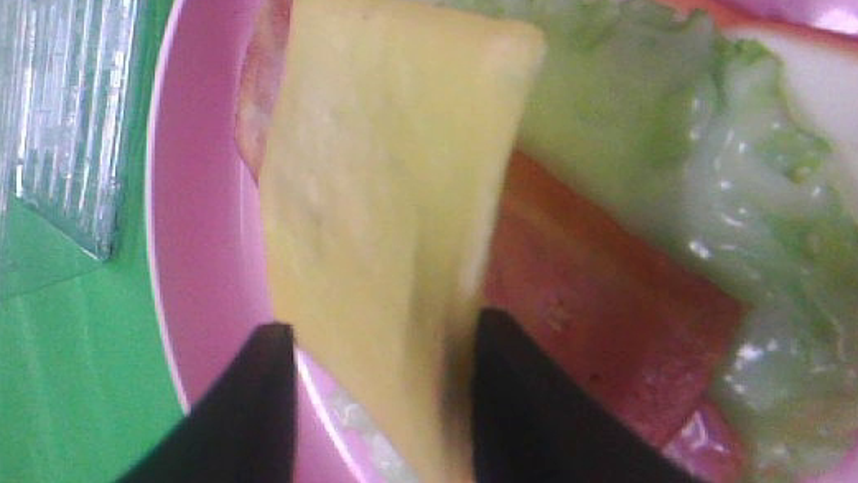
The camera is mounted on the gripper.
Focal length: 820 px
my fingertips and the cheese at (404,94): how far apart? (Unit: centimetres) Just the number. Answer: 4.3
